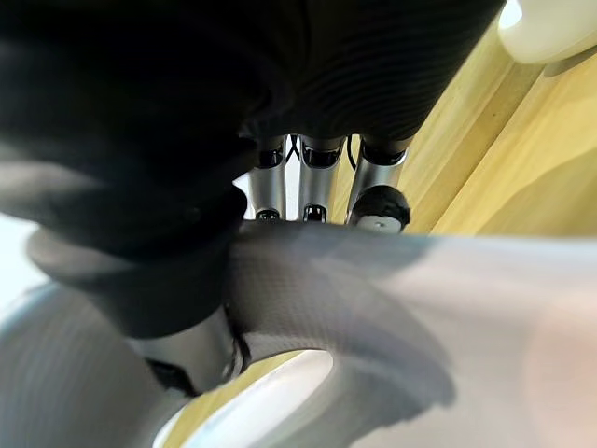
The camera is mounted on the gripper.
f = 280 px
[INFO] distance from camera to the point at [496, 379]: 0.061 meters
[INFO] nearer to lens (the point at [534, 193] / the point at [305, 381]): the point at [305, 381]
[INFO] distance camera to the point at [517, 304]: 0.060 meters
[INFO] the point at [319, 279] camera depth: 0.071 meters
